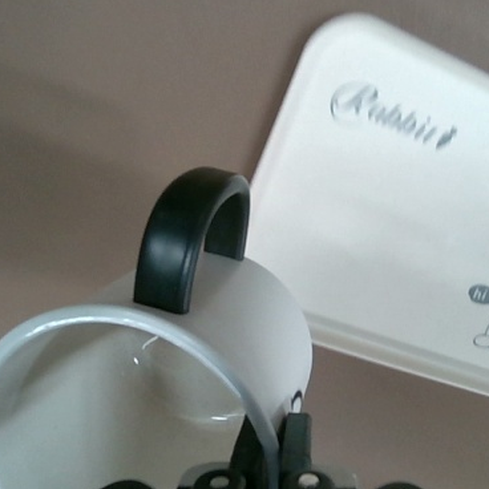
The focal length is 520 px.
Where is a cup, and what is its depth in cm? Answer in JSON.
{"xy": [134, 383], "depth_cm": 20.8}
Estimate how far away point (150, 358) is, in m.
0.215
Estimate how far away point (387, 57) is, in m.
0.318
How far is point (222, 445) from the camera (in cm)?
20.8
